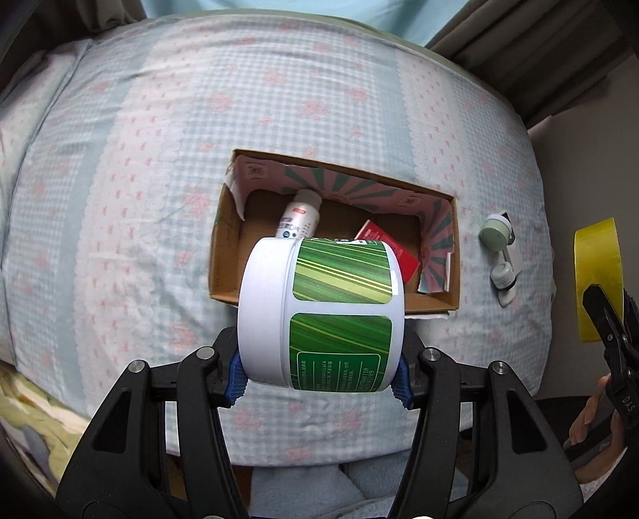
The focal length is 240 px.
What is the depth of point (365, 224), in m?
0.348
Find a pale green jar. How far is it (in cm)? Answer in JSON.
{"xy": [495, 231], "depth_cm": 38.7}
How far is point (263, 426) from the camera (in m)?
0.323
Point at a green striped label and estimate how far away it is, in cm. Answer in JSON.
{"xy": [341, 283], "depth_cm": 8.3}
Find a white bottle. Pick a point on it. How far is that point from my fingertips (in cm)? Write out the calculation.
Where the fingertips would meet: at (316, 318), depth ≈ 13.1 cm
White bottle: at (297, 220), depth ≈ 32.2 cm
Ahead = object depth - fingertip depth = 32.2 - 13.1 = 19.1 cm
Right of the fingertips ≈ -2.5 cm
Down from the fingertips ≈ -8.1 cm
Distance = √(ahead² + right² + down²) = √(19.1² + (-2.5)² + (-8.1)²) = 20.9 cm
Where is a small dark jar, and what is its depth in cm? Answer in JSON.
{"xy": [504, 275], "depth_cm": 39.8}
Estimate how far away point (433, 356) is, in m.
0.077
